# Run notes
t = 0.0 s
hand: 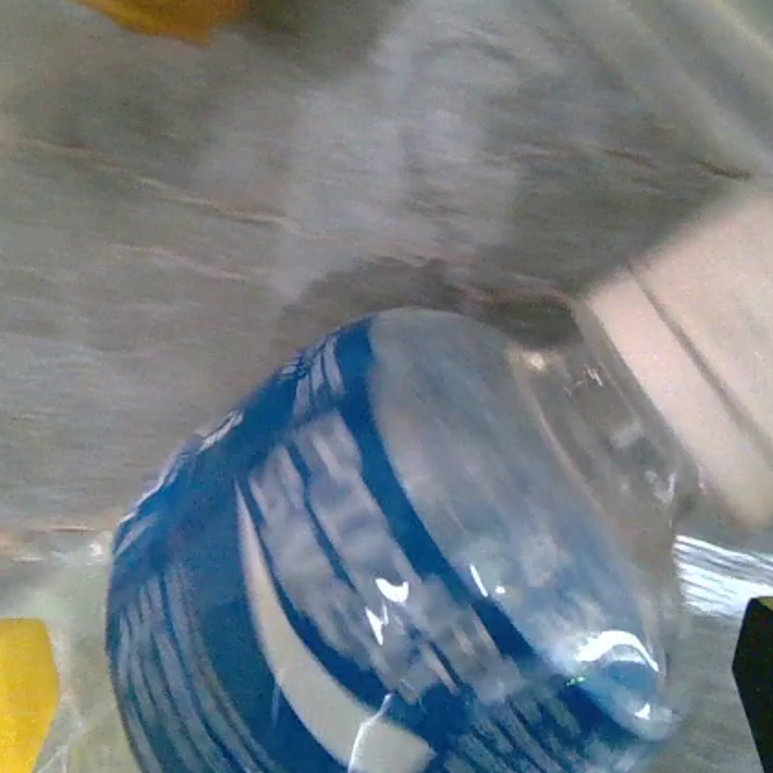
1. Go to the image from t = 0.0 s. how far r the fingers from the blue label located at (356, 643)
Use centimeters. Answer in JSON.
{"estimate_cm": 2.0}
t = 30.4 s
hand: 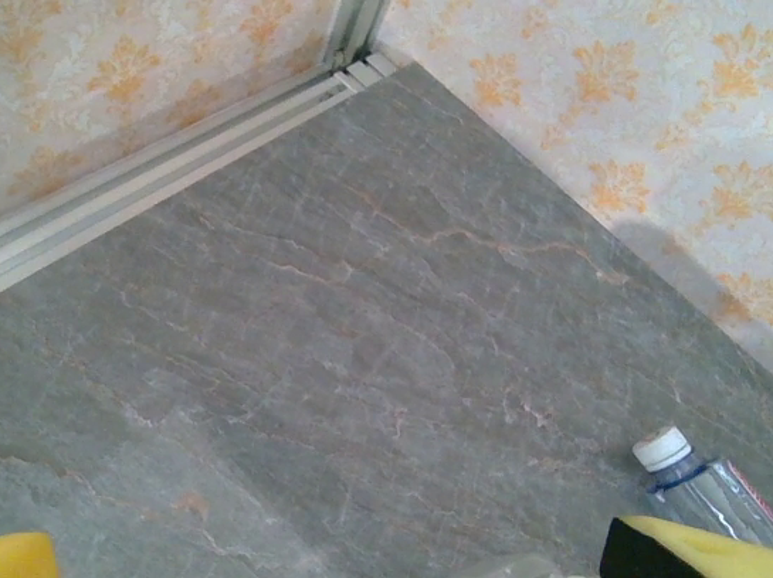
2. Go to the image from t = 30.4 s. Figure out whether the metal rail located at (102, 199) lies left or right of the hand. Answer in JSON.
{"estimate": "left"}
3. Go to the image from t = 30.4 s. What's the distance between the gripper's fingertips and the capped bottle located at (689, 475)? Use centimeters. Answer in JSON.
{"estimate_cm": 35.6}
